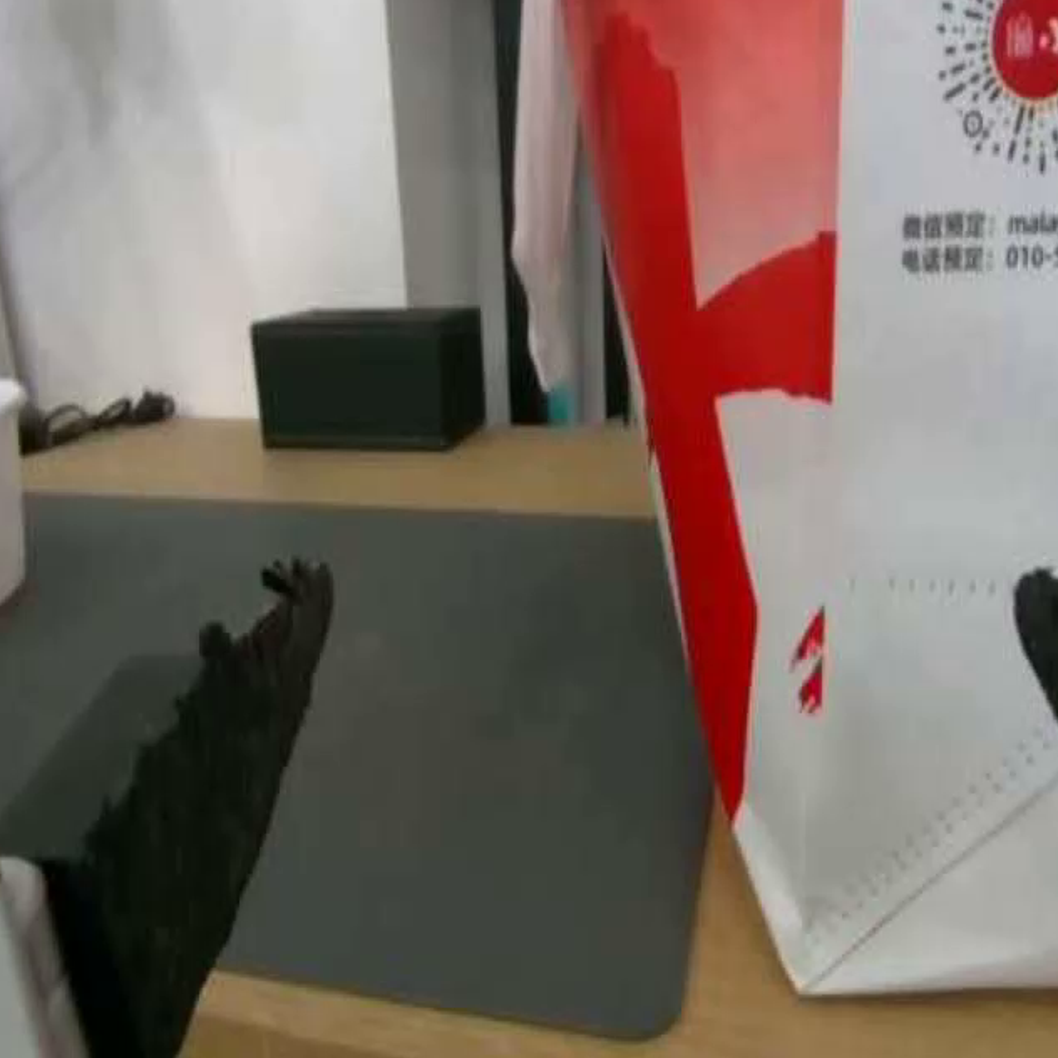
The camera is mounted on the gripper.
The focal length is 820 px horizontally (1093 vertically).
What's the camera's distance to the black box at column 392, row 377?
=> ~30.8 inches
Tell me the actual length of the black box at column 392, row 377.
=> ~8.8 inches
